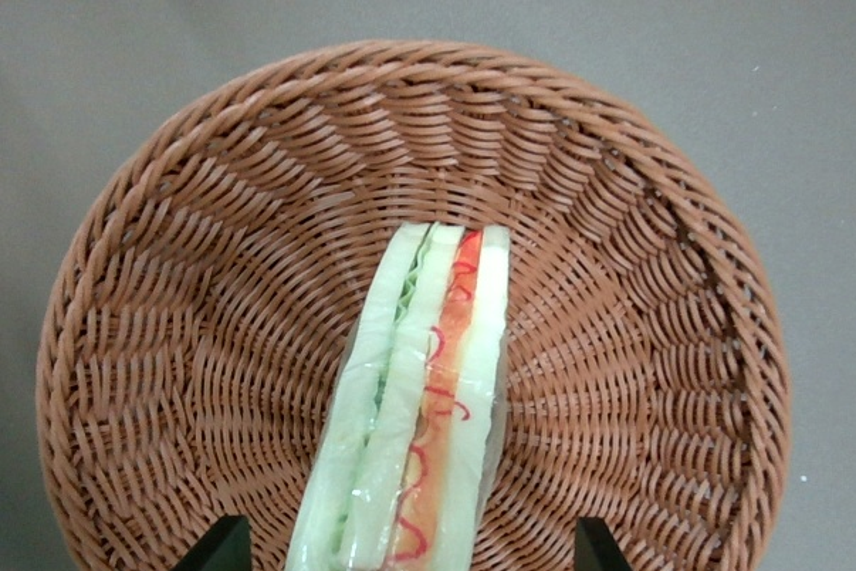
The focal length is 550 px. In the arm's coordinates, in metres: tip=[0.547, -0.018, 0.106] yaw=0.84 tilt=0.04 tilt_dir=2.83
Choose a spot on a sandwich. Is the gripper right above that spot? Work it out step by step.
Sandwich: pixel (409, 455)
Spot straight below the gripper: (417, 524)
Gap right in the picture ≈ -0.001 m
Gap up in the picture ≈ 0.021 m
Picture right, in the arm's axes = (cos(yaw), sin(yaw)) = (cos(0.84), sin(0.84)) = (0.667, 0.745)
Picture up, in the arm's axes = (-sin(yaw), cos(yaw)) = (-0.745, 0.667)
Move = gap right * picture right + gap up * picture up = -0.001 * (0.667, 0.745) + 0.021 * (-0.745, 0.667) = (-0.016, 0.013) m
Goal = tip + move = (0.547, -0.018) + (-0.016, 0.013) = (0.531, -0.005) m
Length of the move = sqrt((-0.016)^2 + 0.013^2) = 0.021 m
Lined up (within 0.02 m)? 0.021 >= 0.02, so no
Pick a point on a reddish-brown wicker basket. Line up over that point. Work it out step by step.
Reddish-brown wicker basket: pixel (185, 284)
Spot straight below the gripper: (417, 524)
Gap right in the picture ≈ -0.107 m
Gap up in the picture ≈ 0.070 m
Picture right, in the arm's axes = (cos(yaw), sin(yaw)) = (cos(0.84), sin(0.84)) = (0.667, 0.745)
Picture up, in the arm's axes = (-sin(yaw), cos(yaw)) = (-0.745, 0.667)
Move = gap right * picture right + gap up * picture up = -0.107 * (0.667, 0.745) + 0.070 * (-0.745, 0.667) = (-0.124, -0.033) m
Goal = tip + move = (0.547, -0.018) + (-0.124, -0.033) = (0.423, -0.051) m
Length of the move = sqrt((-0.124)^2 + (-0.033)^2) = 0.128 m
Lined up before the move (within 0.02 m)? 0.128 >= 0.02, so no
